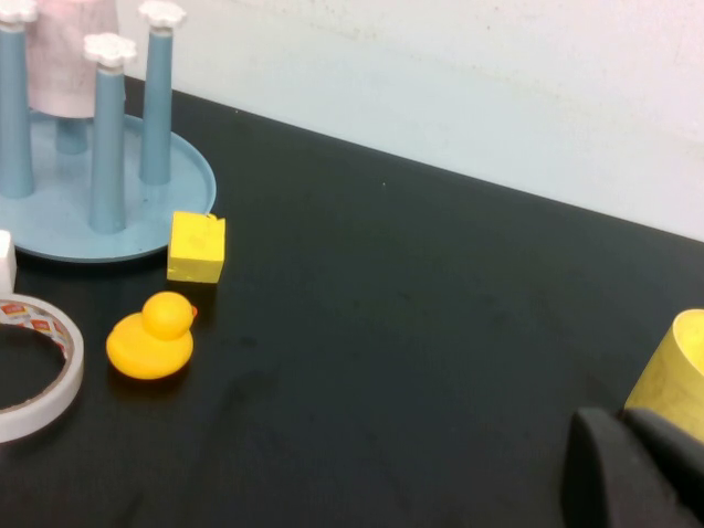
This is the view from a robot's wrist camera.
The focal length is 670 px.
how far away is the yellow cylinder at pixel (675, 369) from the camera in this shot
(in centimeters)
Around 34.9 cm.
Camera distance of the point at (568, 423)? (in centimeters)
Its depth is about 37.2 cm.
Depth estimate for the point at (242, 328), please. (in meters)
0.359 m or so.
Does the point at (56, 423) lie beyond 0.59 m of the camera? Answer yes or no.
No.
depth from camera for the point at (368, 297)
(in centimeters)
40.2 cm.
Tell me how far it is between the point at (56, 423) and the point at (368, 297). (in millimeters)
I get 184 mm.
